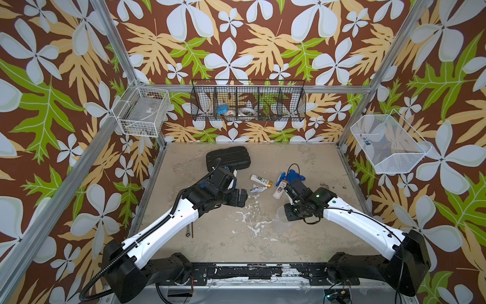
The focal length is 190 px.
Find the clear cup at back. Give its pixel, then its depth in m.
(273, 156), 1.149 m
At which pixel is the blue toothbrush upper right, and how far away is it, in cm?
(282, 177), 105.6 cm
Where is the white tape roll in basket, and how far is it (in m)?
(246, 110), 1.003 m
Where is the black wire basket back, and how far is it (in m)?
(266, 100), 0.993 m
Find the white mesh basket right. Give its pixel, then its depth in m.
(393, 146), 0.824 m
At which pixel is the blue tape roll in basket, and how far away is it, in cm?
(222, 108), 97.8 cm
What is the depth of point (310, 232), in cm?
87.1
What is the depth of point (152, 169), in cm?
115.5
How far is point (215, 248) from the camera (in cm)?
83.0
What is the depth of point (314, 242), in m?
0.847
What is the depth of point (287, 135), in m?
1.224
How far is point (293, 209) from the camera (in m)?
0.705
